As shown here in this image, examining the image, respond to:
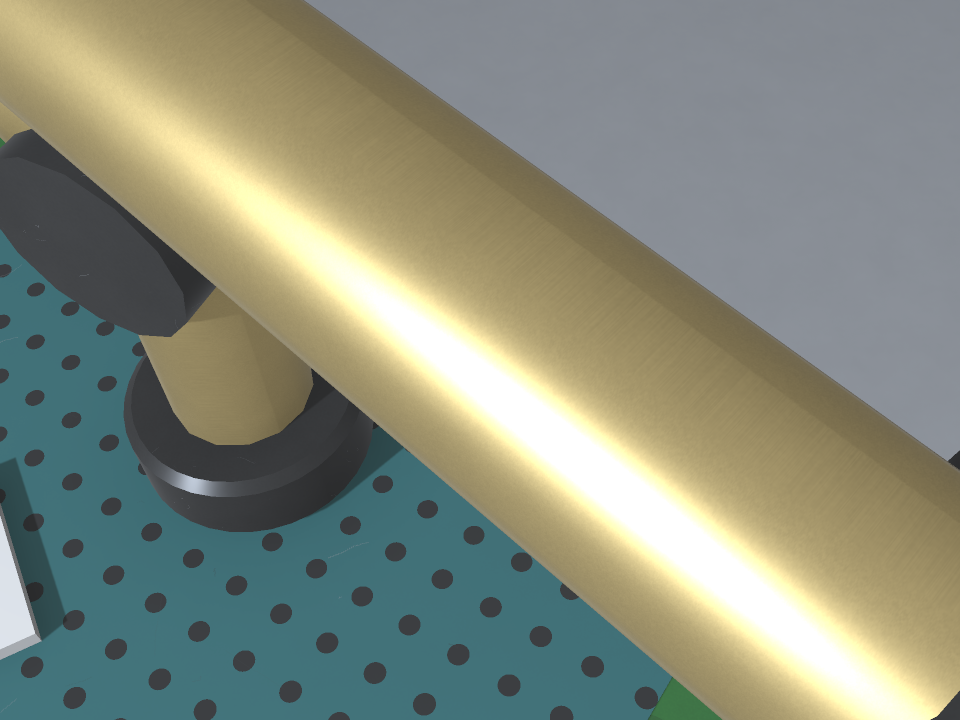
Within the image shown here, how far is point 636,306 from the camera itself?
187mm

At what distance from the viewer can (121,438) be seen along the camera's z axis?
0.491 meters

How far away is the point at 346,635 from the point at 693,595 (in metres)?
0.280

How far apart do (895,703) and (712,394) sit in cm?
4.9

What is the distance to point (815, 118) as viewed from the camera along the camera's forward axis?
1586 mm

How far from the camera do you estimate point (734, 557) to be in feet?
0.563

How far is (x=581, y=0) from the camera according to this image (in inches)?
69.00

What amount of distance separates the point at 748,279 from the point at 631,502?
1.294 m

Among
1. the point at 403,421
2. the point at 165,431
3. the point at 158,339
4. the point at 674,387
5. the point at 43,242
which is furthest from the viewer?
the point at 165,431

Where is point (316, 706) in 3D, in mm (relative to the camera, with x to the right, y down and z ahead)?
(-57, 121, 421)

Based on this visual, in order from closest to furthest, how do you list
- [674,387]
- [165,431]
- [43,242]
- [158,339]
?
[674,387], [43,242], [158,339], [165,431]

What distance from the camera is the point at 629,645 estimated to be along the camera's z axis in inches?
16.87

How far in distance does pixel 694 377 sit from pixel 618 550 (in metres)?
0.028

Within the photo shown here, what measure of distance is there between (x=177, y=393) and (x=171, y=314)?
0.266ft

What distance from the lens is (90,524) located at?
46.8cm

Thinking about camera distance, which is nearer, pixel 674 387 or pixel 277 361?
pixel 674 387

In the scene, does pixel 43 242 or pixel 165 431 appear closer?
pixel 43 242

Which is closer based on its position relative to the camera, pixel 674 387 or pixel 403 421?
pixel 674 387

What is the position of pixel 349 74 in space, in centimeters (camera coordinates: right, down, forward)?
(-2.3, -5.0, 21.0)

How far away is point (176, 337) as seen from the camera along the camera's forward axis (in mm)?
392

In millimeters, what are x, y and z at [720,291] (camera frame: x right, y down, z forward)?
(284, -81, 1423)

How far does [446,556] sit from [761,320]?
1.009 metres

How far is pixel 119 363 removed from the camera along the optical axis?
0.513 m
